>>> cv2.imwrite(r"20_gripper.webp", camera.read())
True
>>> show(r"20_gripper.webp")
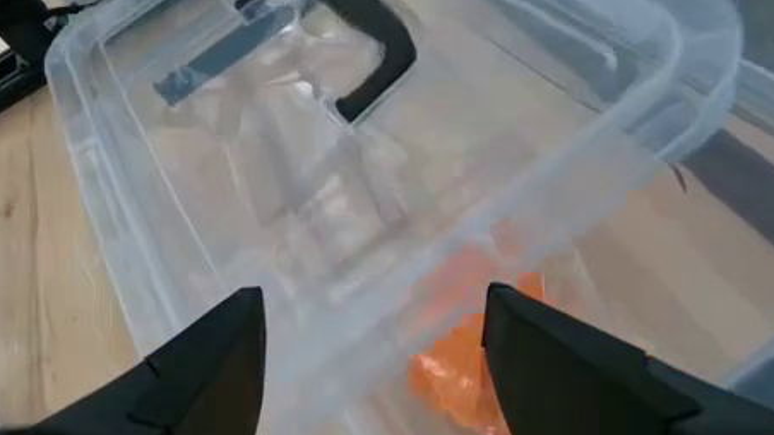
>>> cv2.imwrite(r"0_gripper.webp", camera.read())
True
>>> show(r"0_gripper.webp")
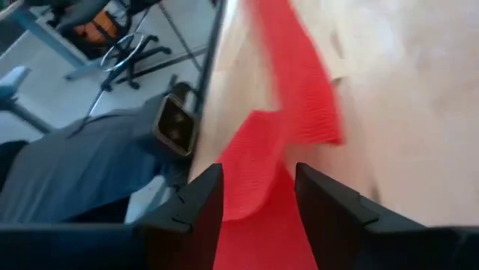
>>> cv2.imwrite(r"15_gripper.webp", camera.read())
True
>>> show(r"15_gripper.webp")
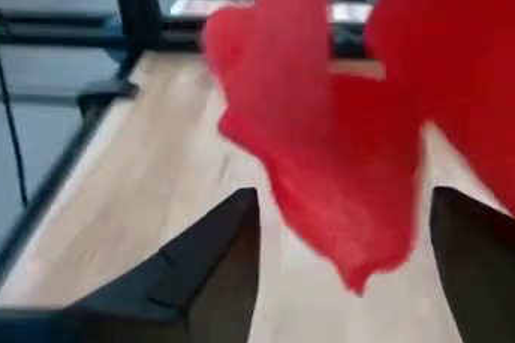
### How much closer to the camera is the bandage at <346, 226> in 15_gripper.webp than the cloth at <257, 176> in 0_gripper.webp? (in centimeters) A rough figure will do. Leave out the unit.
6

